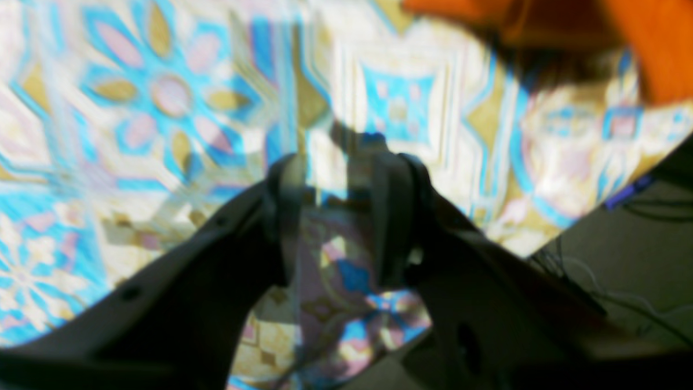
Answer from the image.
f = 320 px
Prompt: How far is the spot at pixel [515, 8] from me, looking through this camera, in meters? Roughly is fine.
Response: 0.11 metres

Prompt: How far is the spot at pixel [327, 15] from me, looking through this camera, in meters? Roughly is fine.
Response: 0.11 metres

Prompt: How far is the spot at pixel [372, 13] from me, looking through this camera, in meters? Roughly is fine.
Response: 0.11 metres

